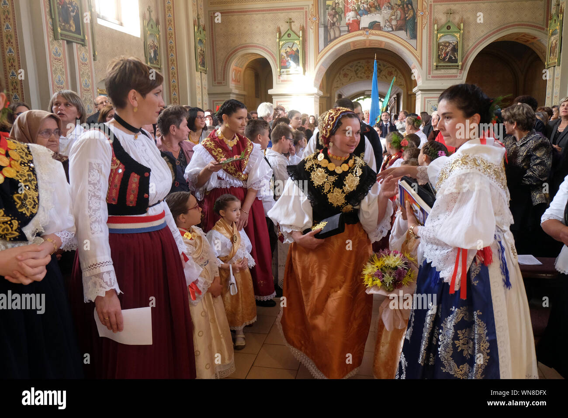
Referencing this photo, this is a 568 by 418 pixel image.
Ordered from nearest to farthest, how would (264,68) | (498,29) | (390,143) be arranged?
1. (390,143)
2. (498,29)
3. (264,68)

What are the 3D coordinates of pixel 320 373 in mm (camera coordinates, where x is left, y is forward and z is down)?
(-238, 2711, 1083)

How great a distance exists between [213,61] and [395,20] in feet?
21.1

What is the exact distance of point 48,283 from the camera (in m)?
1.57

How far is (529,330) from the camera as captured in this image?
79.7 inches

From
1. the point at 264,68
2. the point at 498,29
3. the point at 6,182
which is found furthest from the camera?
the point at 264,68

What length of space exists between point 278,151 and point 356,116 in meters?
1.84

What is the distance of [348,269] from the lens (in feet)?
8.75

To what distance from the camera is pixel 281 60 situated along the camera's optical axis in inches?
567

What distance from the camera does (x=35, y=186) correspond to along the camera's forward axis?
4.89 feet

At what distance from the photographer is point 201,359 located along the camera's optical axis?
2.55 meters

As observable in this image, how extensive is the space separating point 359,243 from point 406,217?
1.27ft

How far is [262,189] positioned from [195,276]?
1.68 m

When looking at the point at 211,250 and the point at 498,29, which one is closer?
the point at 211,250

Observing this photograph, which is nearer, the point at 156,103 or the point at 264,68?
the point at 156,103

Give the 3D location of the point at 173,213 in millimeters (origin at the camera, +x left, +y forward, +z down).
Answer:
(704, 2621, 26)

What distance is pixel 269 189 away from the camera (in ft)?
13.2

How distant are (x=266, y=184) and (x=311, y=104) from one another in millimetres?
11464

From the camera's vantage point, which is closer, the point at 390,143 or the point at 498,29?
the point at 390,143

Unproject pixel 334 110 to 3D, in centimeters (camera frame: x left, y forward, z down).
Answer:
(-33, 269, -64)

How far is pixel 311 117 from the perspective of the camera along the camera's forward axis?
456 inches

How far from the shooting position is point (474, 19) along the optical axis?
13.5m

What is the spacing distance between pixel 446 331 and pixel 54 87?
780 centimetres
